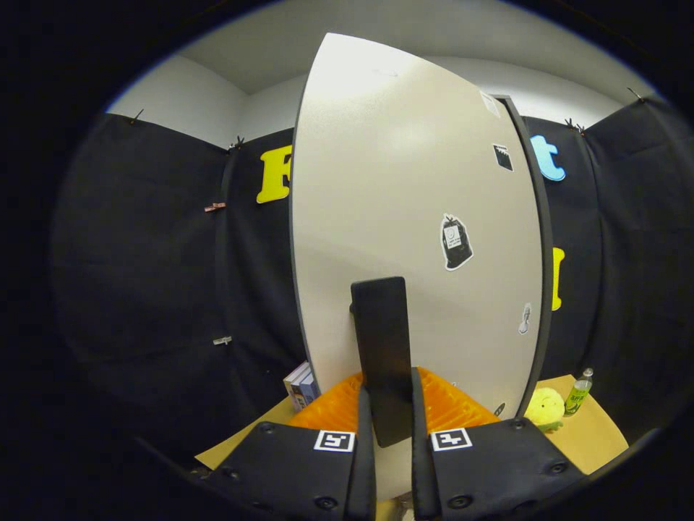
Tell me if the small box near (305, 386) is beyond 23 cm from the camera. yep
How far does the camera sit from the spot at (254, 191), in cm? The camera is 98.8 cm from the spot at (254, 191).
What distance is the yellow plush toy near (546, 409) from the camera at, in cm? Around 30.7 cm.
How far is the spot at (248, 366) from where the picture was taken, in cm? I'd say 98.1 cm.
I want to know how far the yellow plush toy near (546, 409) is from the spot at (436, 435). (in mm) They're about 614 mm apart.
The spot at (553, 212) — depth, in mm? Approximately 654 mm.
